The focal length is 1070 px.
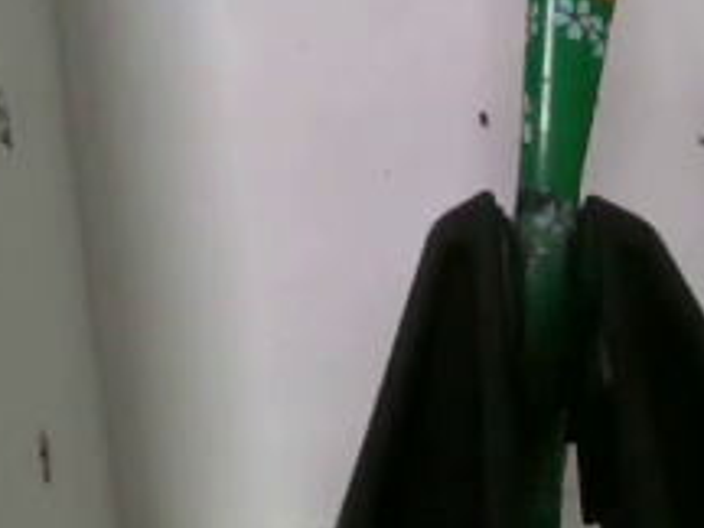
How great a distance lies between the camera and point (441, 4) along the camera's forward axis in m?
0.257

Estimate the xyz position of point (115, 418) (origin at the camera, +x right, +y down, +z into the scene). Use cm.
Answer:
(-5.4, 3.6, 25.3)

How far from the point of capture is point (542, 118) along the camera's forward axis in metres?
0.113

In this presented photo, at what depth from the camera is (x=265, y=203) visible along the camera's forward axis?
0.260 metres

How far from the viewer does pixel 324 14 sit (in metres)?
0.259

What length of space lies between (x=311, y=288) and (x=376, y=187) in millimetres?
29

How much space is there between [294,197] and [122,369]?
0.057m

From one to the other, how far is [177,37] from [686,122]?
4.93 inches

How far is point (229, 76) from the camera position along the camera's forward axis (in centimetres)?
26.0

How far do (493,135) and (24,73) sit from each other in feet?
0.348

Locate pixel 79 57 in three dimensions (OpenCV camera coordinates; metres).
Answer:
(-0.063, -0.048, 0.255)

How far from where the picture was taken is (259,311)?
25.9 cm

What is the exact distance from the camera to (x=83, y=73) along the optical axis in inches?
10.04

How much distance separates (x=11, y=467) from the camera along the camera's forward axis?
17.8cm

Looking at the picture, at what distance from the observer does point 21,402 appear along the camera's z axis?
0.189 metres

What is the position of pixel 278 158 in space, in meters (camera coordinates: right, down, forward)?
(-0.017, -0.025, 0.260)

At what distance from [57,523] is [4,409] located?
1.29 inches
